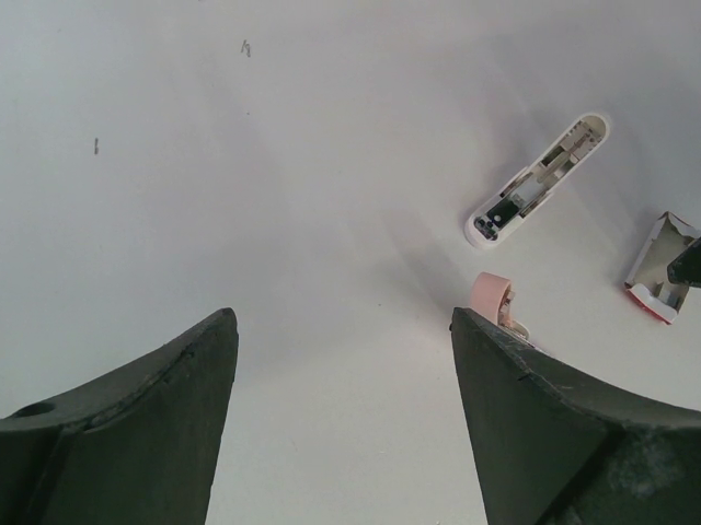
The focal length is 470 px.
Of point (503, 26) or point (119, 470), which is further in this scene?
point (503, 26)

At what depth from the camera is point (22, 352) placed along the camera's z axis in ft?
0.839

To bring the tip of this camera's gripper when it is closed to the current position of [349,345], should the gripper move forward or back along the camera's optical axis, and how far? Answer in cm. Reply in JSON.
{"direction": "forward", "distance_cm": 13.3}

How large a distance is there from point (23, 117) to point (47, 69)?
0.042m

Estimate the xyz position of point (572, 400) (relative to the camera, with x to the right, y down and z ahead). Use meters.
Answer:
(0.036, 0.023, 0.077)

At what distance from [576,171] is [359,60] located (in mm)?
185

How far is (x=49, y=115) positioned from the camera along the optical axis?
312 millimetres

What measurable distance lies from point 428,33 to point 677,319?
0.286 meters

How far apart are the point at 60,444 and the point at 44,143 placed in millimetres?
310

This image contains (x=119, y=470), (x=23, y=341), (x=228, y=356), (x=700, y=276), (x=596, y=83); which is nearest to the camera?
(x=119, y=470)

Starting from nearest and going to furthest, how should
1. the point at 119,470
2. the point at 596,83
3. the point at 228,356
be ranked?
1. the point at 119,470
2. the point at 228,356
3. the point at 596,83

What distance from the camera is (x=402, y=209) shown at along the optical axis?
0.322m

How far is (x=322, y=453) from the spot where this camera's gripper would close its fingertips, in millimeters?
139

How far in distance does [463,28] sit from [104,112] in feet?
0.942

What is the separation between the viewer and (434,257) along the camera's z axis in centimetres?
31.2

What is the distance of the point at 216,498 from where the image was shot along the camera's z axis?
0.242 meters

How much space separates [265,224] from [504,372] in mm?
227

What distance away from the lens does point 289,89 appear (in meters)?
0.346

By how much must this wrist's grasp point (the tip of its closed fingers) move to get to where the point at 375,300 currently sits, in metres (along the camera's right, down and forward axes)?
(0.017, 0.005, 0.146)

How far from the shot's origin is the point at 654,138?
1.240 ft

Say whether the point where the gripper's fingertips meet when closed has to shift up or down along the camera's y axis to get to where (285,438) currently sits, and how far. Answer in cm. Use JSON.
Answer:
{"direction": "down", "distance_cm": 7.8}

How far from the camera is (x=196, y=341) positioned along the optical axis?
0.371ft

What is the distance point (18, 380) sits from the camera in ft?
0.821

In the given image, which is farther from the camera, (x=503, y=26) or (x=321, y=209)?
(x=503, y=26)

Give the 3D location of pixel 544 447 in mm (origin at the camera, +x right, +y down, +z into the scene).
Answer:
(33, 32, 79)

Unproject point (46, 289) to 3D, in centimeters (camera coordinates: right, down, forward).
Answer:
(-17.5, 1.5, 27.0)

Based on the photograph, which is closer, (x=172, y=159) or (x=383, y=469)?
(x=383, y=469)
